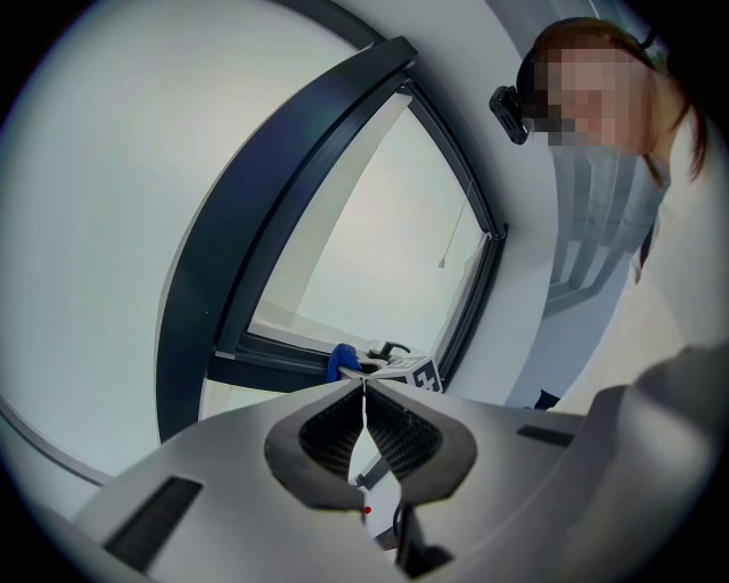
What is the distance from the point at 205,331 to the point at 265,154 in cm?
24.8

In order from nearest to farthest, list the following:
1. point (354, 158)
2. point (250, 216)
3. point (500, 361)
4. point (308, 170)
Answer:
point (250, 216), point (308, 170), point (354, 158), point (500, 361)

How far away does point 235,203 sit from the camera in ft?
0.554

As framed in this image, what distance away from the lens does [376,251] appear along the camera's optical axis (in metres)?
0.438

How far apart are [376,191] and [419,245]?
0.220 m

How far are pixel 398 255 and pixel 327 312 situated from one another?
25.5 centimetres

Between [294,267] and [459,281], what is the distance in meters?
0.707

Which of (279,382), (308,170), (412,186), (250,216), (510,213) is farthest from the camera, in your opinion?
(510,213)

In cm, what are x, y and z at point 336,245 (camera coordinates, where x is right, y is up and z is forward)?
(-5.9, 10.9, 37.5)

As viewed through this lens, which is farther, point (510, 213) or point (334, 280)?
point (510, 213)

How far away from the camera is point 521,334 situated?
56.1 cm

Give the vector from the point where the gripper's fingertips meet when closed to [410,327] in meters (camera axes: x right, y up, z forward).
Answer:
(0.162, -0.067, 0.487)

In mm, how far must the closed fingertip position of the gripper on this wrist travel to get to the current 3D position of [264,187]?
245

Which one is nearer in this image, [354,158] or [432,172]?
[354,158]

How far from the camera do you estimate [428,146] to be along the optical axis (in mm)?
448

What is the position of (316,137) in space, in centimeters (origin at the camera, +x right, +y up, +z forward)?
(-6.8, 22.9, 19.5)

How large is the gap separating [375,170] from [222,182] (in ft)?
1.144

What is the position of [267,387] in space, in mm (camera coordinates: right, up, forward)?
(-186, -183, 286)

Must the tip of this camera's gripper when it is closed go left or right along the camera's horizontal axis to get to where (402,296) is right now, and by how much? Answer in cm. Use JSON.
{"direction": "right", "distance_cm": 11.7}

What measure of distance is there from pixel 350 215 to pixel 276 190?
204 mm

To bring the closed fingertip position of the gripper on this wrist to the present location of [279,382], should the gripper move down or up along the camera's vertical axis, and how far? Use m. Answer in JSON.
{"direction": "down", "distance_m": 0.120}

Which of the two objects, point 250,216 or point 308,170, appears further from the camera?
point 308,170

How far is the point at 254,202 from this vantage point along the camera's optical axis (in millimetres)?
183

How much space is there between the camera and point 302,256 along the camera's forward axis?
33.8cm

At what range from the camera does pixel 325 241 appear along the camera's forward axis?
358 millimetres

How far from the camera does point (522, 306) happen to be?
0.591 m

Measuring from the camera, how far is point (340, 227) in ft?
1.208
